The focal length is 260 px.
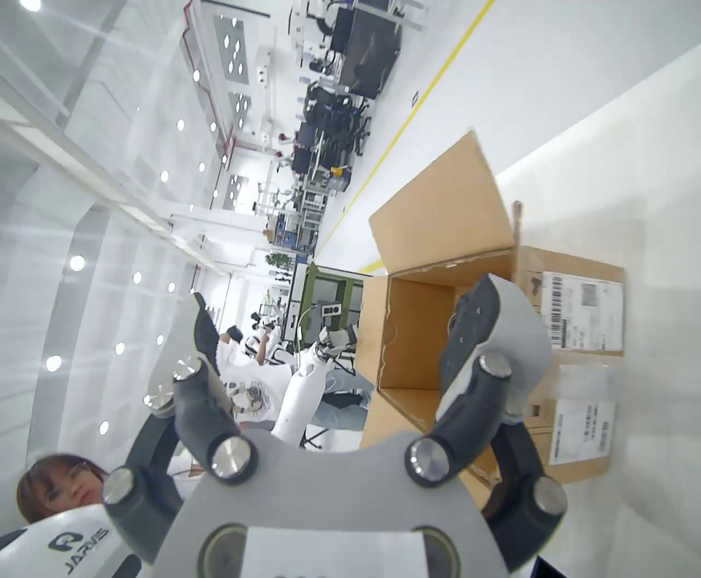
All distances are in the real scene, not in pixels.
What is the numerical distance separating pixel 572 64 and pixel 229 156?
6.74 metres

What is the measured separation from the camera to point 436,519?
1.86 inches

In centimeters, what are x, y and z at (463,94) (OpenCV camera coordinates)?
(88.2, -133.0, 176.2)

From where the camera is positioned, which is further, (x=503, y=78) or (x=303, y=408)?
(x=503, y=78)

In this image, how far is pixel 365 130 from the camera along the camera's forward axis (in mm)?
4182

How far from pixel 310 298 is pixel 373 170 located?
2259 mm

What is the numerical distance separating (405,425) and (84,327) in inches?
217.92

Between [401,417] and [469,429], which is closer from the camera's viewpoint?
[469,429]

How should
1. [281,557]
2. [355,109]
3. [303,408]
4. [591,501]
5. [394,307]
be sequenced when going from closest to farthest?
1. [281,557]
2. [591,501]
3. [394,307]
4. [303,408]
5. [355,109]

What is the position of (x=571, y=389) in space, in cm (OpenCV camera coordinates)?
(24.0, 11.1, 25.1)

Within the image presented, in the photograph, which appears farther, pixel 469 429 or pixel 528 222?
pixel 528 222

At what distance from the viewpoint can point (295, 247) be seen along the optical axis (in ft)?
19.24

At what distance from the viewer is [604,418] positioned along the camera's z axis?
0.864 feet

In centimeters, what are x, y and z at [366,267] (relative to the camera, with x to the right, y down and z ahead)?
(30.0, -15.0, 302.3)

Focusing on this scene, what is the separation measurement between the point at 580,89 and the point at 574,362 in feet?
4.38

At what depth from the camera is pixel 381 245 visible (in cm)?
52.6

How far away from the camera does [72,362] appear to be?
3856mm

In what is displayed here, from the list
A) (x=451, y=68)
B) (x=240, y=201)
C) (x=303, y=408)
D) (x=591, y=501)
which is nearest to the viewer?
(x=591, y=501)

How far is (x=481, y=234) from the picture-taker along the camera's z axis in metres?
0.27

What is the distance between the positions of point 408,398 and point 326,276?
1.62m

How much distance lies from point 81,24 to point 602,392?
5123 millimetres

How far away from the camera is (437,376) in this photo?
1.769 feet

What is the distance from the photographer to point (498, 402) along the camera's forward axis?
64 millimetres
